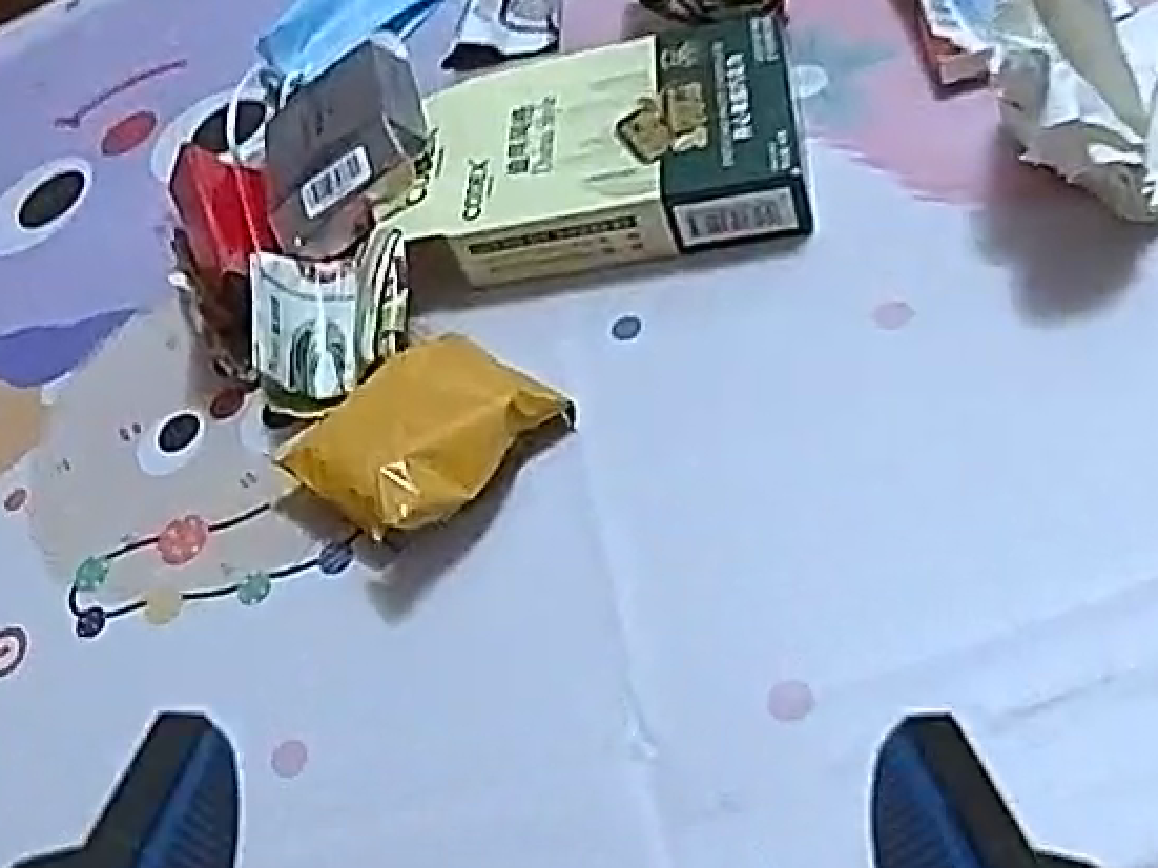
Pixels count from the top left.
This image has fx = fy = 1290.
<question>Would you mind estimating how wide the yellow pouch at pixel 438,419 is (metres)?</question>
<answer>It measures about 0.070 metres.</answer>
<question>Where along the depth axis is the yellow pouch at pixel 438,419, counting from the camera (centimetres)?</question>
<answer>40.0 centimetres.</answer>
